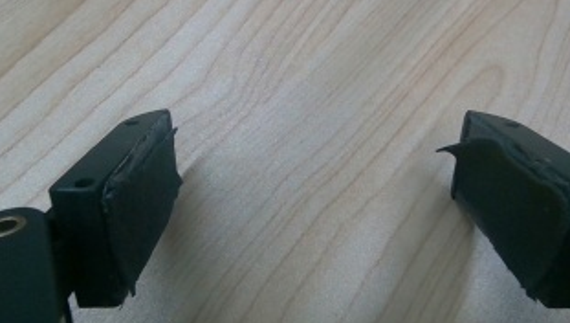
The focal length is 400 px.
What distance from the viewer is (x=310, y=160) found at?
0.353 ft

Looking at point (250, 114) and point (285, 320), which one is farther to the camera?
point (250, 114)

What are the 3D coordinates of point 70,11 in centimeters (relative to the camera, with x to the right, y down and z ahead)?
(-7.0, -4.9, 12.7)

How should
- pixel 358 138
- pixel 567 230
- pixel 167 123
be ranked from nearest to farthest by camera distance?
pixel 567 230 < pixel 167 123 < pixel 358 138

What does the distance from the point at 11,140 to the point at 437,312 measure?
120 millimetres

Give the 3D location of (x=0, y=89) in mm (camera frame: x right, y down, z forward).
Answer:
(-84, -21, 116)

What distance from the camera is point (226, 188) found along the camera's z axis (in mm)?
104

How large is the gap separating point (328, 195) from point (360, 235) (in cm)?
1.3

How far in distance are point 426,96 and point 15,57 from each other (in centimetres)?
12.5

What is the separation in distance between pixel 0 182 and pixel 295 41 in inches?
3.60

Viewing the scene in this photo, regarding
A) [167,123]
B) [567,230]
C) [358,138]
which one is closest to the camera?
[567,230]

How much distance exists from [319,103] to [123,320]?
0.07 m

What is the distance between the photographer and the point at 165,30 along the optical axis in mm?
125

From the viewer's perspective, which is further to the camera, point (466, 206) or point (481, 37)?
point (481, 37)

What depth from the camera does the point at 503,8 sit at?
0.422 ft

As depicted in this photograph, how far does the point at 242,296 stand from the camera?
0.09 metres

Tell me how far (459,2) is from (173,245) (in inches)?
4.59

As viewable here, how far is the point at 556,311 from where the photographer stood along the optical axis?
93mm

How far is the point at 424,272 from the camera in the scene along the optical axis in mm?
97

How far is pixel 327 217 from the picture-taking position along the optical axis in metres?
0.10

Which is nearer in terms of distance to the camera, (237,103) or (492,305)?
(492,305)

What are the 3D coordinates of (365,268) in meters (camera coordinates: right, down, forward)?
(0.019, 0.026, 0.097)

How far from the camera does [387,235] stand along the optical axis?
100 mm
